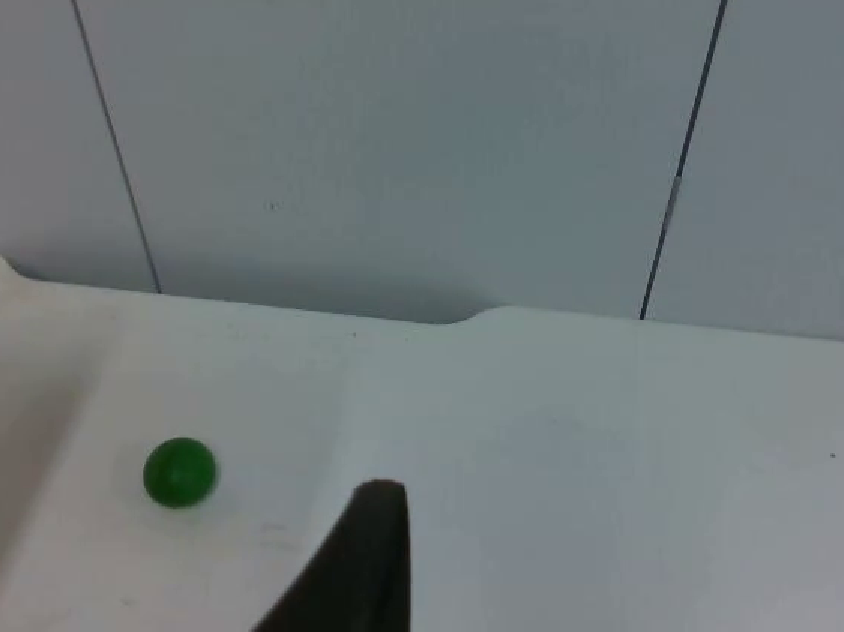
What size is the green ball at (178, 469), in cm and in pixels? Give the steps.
True size ≈ 4.4 cm
Edge pixels: (173, 438), (185, 506)
Size in pixels = √((185 − 173)² + (506 − 438)²) = 69 px
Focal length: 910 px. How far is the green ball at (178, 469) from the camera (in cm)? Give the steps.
Distance = focal length × true size / size in pixels = 910 × 4.4 / 69 = 58.0 cm
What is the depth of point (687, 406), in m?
0.672
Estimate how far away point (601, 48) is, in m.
0.558
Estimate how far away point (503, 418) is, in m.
0.660
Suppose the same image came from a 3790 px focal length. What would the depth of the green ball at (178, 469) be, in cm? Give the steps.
Distance = focal length × true size / size in pixels = 3790 × 4.4 / 69 = 241.7 cm
